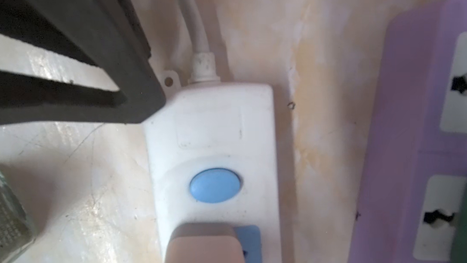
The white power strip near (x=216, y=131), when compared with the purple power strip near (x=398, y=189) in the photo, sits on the left.
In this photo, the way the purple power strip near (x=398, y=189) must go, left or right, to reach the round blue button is left.
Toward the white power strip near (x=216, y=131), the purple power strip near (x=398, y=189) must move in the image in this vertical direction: up.
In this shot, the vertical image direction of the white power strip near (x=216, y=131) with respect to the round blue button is up.
